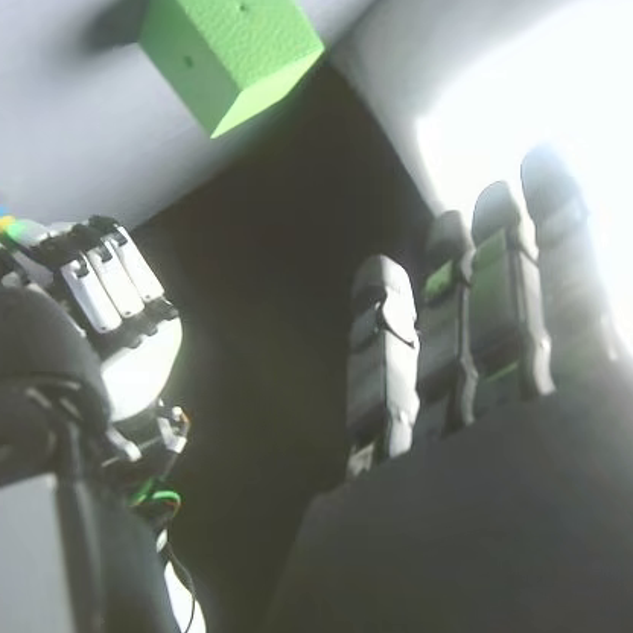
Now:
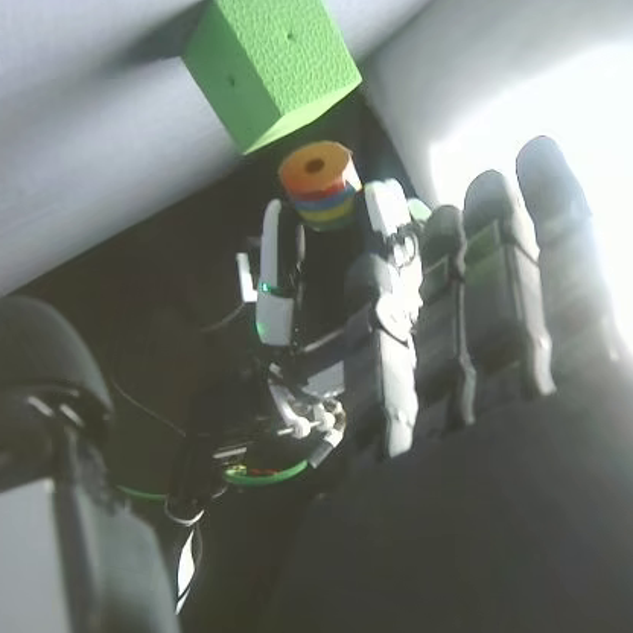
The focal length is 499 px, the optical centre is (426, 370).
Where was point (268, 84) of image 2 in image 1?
[223, 59]
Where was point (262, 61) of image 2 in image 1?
[215, 36]
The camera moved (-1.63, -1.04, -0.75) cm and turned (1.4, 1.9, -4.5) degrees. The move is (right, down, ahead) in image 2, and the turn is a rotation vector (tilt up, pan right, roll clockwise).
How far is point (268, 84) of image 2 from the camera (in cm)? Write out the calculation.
In image 1: (223, 59)
Lens distortion: small
With the camera's turn undone = (223, 59) rotated by (-1.4, -1.9, 4.5) degrees = (231, 56)
Shift in x = 231 - 268 = -37 px
Pixels from centre = 231 - 426 = -195 px
Depth = (focal length * move right - pixels from centre * move ahead) / shift = (499 * (-1.63) - (-195) * (-0.75)) / (-37) = (-813.37 - 146.25) / (-37) = -959.62 / (-37) = 25.9 cm
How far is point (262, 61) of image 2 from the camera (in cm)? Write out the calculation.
In image 1: (215, 36)
Lens distortion: small
With the camera's turn undone = (215, 36) rotated by (-1.4, -1.9, 4.5) degrees = (225, 33)
Shift in x = 225 - 262 = -37 px
Pixels from centre = 225 - 426 = -201 px
Depth = (focal length * move right - pixels from centre * move ahead) / shift = (499 * (-1.63) - (-201) * (-0.75)) / (-37) = (-813.37 - 150.75) / (-37) = -964.12 / (-37) = 26.1 cm
